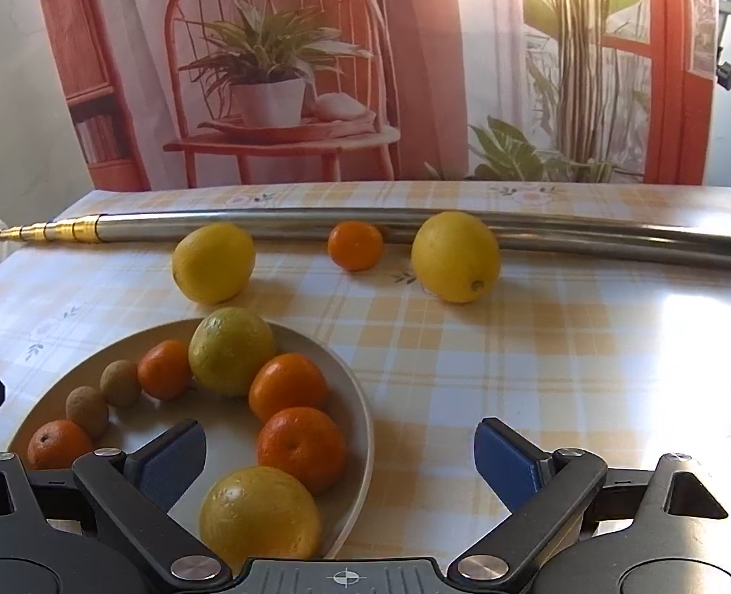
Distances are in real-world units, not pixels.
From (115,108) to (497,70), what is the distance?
73.3 cm

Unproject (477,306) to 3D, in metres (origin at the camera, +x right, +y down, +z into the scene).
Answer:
(0.072, 0.006, 0.308)

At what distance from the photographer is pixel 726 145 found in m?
0.57

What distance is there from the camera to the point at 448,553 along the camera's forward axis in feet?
0.58

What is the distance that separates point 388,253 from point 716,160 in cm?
60.5

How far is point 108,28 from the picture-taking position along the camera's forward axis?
0.74 metres

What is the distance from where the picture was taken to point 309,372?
0.23 meters

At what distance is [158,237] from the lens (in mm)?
431

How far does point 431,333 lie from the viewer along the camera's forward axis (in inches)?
11.51

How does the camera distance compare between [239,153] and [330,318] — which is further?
[239,153]

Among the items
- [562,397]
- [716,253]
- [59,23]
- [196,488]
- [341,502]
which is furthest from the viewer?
[59,23]

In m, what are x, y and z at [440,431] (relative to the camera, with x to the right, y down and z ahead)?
(0.037, 0.066, 0.232)

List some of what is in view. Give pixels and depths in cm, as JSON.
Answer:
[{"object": "long telescopic metal pole", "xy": [559, 230], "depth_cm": 33.0}, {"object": "beige plate", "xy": [360, 446], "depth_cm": 20.2}]

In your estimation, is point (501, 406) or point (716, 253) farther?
point (716, 253)

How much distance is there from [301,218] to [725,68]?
33.57 inches

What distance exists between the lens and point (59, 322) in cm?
35.0

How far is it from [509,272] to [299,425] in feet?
0.66

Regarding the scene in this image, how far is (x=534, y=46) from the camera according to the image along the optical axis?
60.0 centimetres
